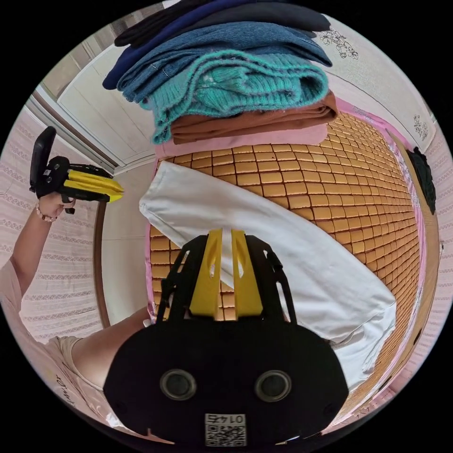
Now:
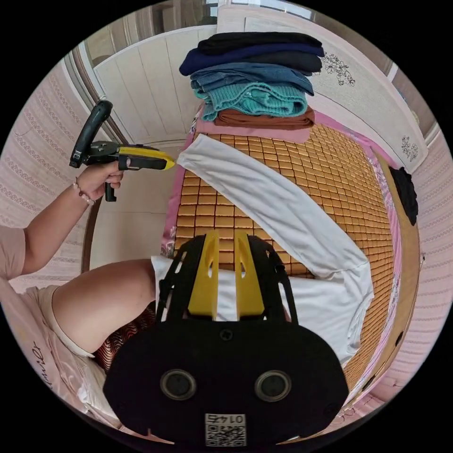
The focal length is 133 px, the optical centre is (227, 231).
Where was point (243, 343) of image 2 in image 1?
on the gripper
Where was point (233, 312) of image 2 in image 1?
hidden
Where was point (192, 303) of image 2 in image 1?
on the gripper
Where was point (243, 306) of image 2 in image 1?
on the gripper
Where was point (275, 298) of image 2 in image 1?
on the gripper
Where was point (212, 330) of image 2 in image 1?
on the gripper
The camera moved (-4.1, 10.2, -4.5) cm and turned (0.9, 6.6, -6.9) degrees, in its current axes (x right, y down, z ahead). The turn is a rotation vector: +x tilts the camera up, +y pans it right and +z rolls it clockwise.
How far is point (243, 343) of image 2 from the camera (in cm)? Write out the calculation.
Same point in image 1: it moves with the camera, so can't triangulate
Estimated depth ~ 4.1 cm
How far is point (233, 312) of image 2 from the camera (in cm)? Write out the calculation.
Same point in image 1: hidden, so can't triangulate
Estimated depth ~ 25.5 cm
